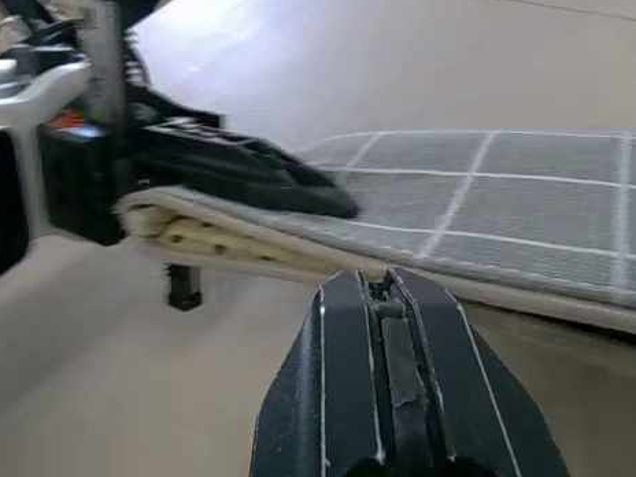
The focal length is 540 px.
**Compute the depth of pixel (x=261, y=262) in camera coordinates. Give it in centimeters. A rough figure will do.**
Maybe 14 cm.

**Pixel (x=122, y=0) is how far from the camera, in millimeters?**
Maybe 150 mm.

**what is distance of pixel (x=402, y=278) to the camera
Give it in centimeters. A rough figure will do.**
Pixel (x=402, y=278) sits about 9 cm away.

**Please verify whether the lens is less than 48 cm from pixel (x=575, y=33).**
yes

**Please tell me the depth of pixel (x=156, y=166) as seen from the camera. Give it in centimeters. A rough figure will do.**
About 16 cm from the camera.

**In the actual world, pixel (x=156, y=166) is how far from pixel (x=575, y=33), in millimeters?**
Roughly 200 mm in a straight line.

